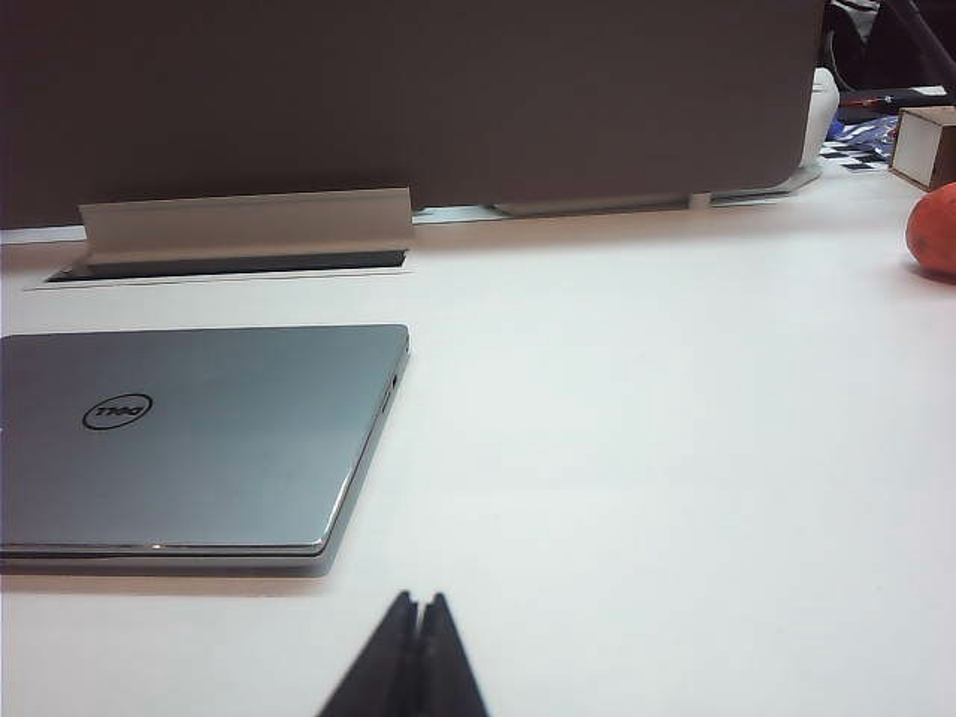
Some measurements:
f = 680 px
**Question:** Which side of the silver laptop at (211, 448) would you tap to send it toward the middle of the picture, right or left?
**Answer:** Left.

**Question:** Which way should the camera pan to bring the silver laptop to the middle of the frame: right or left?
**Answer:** Left.

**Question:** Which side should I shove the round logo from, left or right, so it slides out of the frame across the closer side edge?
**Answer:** Right.

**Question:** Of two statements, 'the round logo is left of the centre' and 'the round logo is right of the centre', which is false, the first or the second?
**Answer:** The second.

